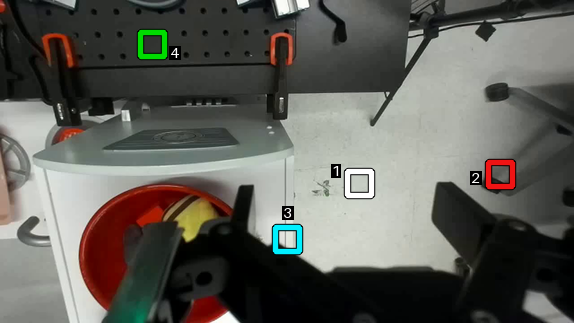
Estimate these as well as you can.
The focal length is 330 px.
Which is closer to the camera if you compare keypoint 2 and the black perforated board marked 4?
the black perforated board marked 4
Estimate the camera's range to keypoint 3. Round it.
roughly 0.4 m
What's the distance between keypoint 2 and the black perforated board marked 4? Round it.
roughly 1.4 m
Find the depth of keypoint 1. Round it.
roughly 1.3 m
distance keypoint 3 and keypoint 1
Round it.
roughly 0.9 m
